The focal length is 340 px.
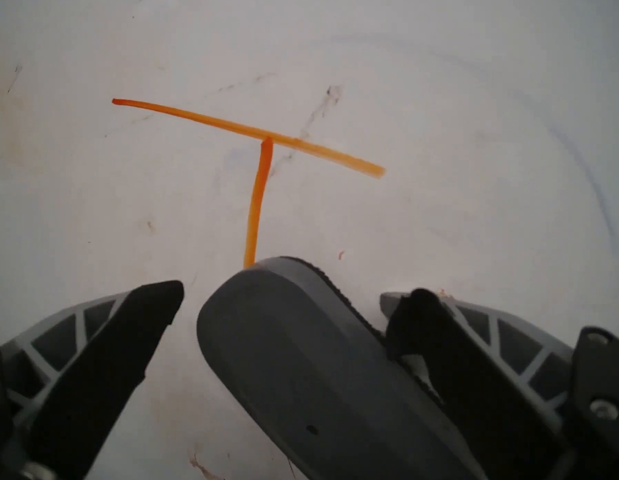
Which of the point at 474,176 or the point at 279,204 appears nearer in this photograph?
the point at 474,176

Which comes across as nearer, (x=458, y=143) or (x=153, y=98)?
(x=458, y=143)

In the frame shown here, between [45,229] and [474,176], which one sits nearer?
[474,176]

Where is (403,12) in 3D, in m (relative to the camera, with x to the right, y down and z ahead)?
(0.029, -0.067, 0.090)

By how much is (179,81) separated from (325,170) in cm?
7.1

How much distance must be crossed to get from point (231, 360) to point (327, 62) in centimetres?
10.8

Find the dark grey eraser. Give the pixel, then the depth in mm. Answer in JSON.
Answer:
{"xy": [327, 389], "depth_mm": 111}

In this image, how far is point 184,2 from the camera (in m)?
0.113

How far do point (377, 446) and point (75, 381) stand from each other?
9.3 centimetres

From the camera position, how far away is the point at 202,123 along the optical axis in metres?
0.126

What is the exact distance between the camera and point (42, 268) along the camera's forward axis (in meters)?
0.199

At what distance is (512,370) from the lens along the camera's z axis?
0.069 meters

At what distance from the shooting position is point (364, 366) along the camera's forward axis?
109 mm

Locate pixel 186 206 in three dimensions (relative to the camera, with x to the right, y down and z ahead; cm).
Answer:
(-5.3, -1.4, 14.0)

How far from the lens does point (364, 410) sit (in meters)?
0.109

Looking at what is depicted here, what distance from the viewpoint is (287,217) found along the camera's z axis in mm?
124

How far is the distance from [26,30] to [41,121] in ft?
0.185

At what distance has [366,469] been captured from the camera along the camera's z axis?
0.113 metres
